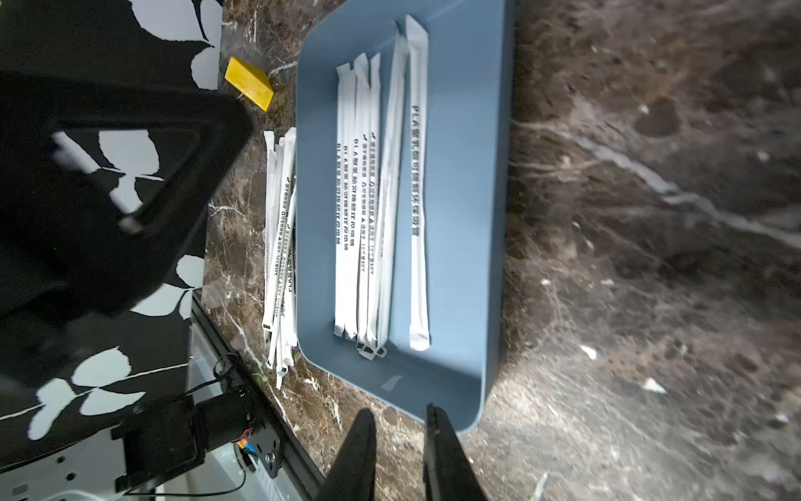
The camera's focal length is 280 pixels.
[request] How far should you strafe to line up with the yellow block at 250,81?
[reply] left by 18.9 cm
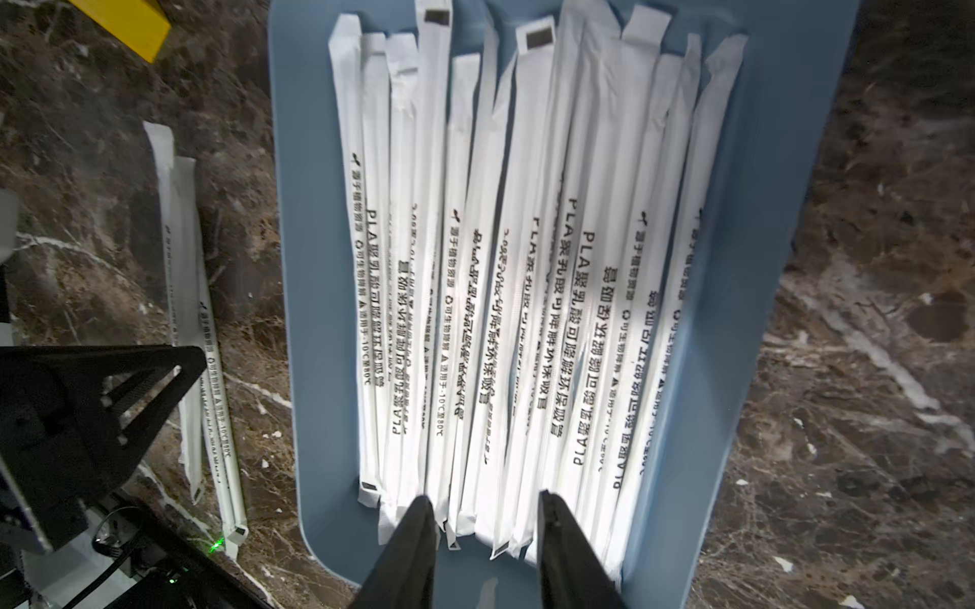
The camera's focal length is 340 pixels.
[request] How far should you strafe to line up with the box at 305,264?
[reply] left by 8.4 cm
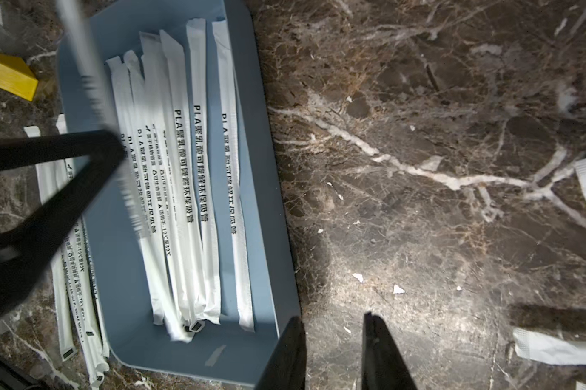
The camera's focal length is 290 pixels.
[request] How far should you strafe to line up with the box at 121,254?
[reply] left by 19.7 cm
